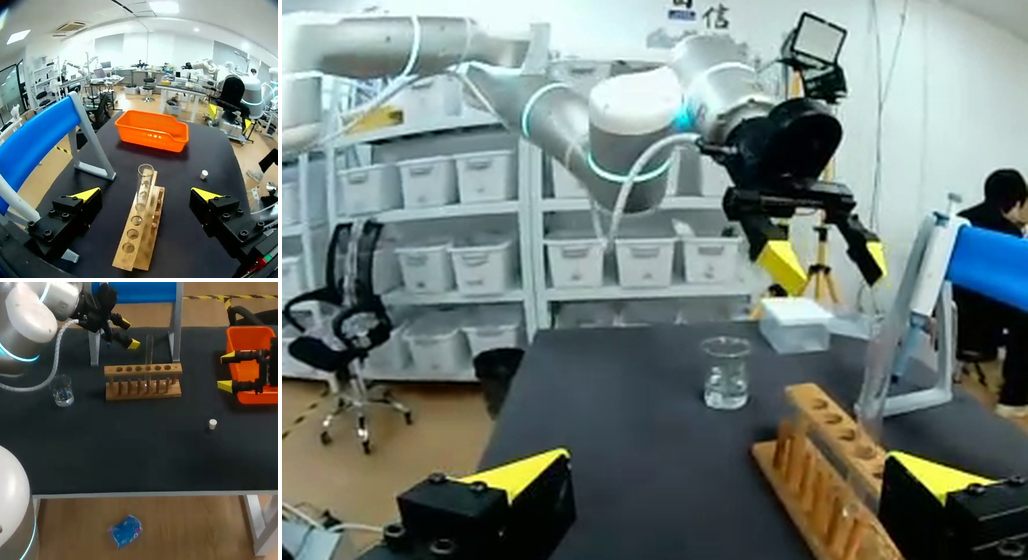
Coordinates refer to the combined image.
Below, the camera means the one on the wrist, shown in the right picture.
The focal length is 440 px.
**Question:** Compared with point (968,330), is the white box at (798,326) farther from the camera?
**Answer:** no

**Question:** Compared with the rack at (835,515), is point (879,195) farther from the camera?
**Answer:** yes

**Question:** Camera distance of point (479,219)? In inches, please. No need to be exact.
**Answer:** around 92 in

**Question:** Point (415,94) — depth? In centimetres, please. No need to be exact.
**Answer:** around 179 cm

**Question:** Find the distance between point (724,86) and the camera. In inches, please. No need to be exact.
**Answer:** around 17 in

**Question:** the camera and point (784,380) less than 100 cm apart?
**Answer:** yes

